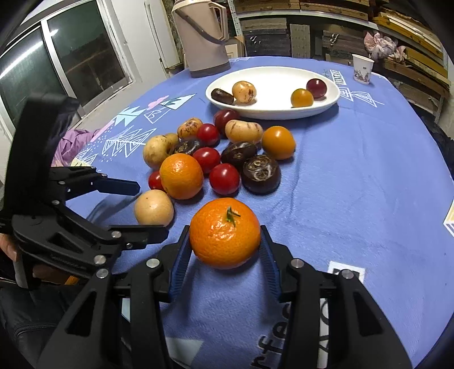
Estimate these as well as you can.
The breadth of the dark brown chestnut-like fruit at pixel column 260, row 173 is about 4cm.
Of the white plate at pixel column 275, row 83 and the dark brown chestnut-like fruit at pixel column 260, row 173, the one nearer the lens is the dark brown chestnut-like fruit.
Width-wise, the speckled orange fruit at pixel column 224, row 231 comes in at 4cm.
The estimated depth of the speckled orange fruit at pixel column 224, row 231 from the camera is 9cm.
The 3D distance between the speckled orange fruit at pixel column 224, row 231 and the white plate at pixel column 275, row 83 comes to 38cm.
